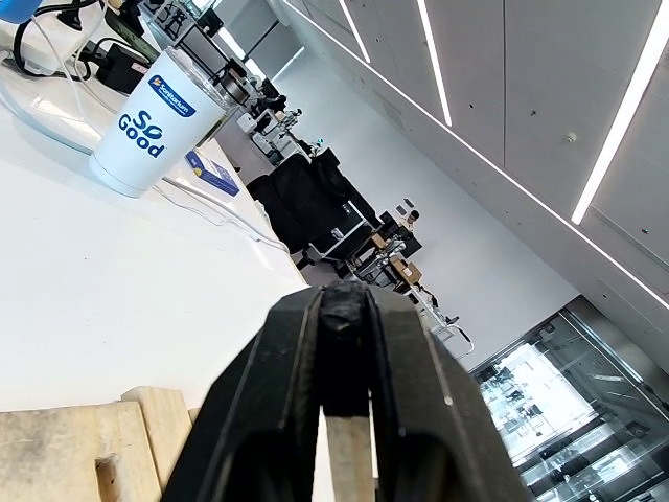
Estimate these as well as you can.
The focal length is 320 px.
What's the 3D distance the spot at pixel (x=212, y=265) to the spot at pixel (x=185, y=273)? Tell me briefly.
Roughly 6.9 centimeters.
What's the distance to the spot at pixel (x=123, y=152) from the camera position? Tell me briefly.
37.7 centimeters, roughly.
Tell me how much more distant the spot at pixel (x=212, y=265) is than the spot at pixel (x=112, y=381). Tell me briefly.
The gap is 23.0 centimeters.
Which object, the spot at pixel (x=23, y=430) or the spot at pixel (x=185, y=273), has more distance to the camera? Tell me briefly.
The spot at pixel (x=185, y=273) is deeper.
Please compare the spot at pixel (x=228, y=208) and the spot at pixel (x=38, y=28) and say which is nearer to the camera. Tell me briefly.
The spot at pixel (x=38, y=28) is nearer.
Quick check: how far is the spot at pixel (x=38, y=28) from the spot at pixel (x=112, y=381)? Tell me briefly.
I'd say 49.6 centimeters.
